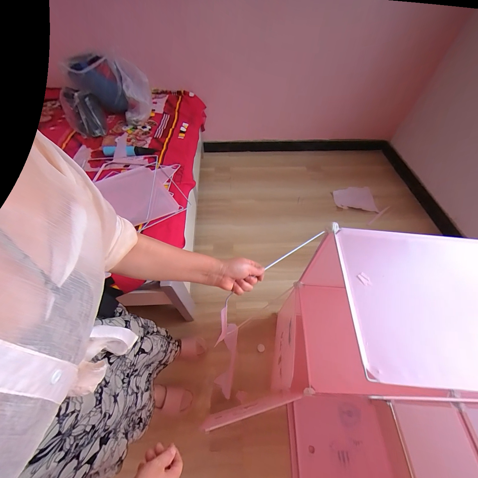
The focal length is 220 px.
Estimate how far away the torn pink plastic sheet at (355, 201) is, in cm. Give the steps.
Edges: (332, 195), (374, 200)
Physical span ≈ 30.8 cm
Span in the image = √((374 − 332)² + (200 − 195)²) = 42 px
Distance from the camera = focal length × physical span / span in the image = 220 × 30.8 / 42 = 161.3 cm
